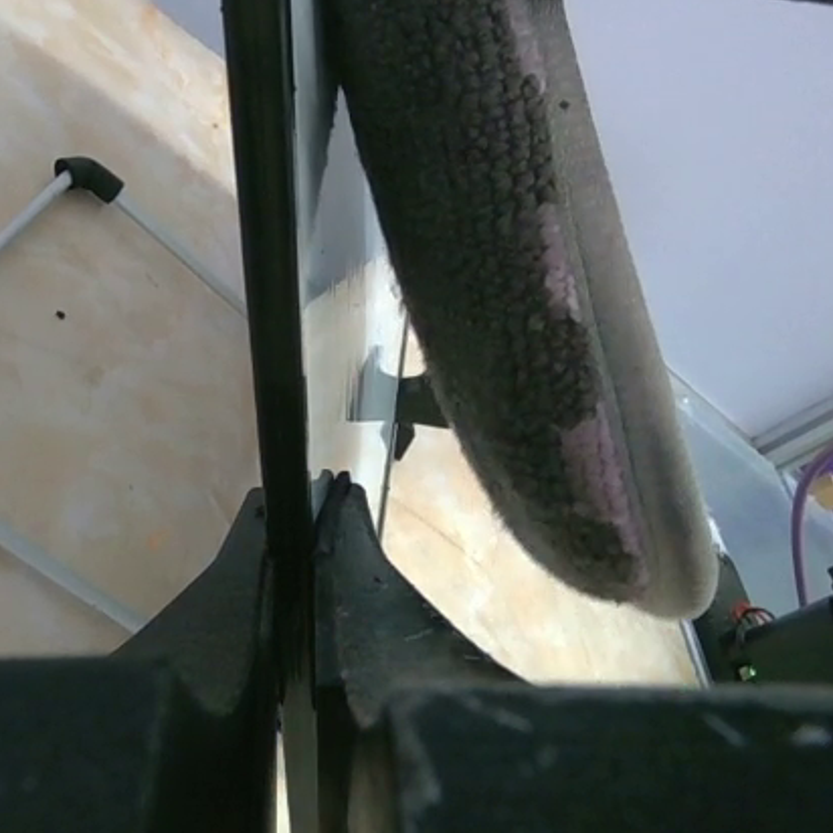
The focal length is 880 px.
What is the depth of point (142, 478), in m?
0.258
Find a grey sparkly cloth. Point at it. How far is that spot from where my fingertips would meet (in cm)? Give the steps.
Where the fingertips would meet: at (301, 506), depth ~ 14.9 cm
Grey sparkly cloth: at (455, 67), depth ~ 9.1 cm
Forward = object depth - fingertip depth = 9.1 - 14.9 = -5.8 cm
Right of the fingertips ~ 1.6 cm
Down from the fingertips ~ -5.3 cm
Total distance = sqrt(forward**2 + right**2 + down**2) = sqrt((-5.8)**2 + 1.6**2 + (-5.3)**2) = 8.0 cm
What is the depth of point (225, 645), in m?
0.081
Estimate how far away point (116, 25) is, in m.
0.402
